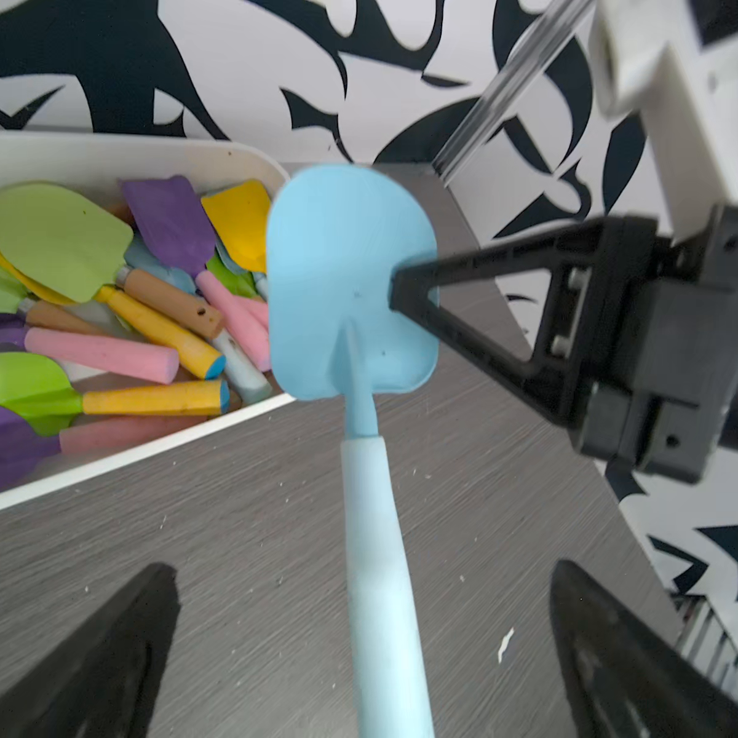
Image-frame vertical shift to point the gripper at the shovel @ (345, 287) ... up
the shovel @ (345, 287) offset from the jaw tips along pointing direction ... 9.1 cm
